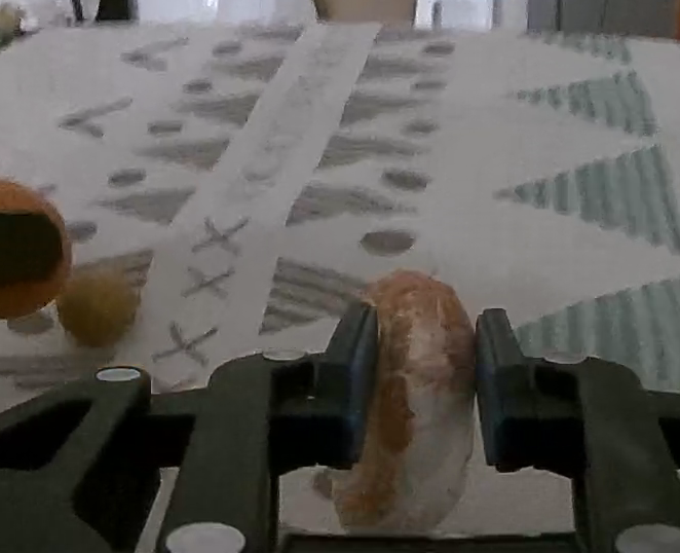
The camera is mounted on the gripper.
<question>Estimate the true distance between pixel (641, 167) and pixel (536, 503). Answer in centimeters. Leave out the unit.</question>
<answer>16.9</answer>
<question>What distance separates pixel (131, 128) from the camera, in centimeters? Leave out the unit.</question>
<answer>37.4</answer>
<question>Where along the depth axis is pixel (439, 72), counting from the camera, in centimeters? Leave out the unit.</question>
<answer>39.1</answer>
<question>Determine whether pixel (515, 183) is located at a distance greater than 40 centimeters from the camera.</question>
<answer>no</answer>
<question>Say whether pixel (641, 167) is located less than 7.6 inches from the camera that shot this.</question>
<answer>no</answer>
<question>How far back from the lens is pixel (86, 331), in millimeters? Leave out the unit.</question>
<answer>252</answer>
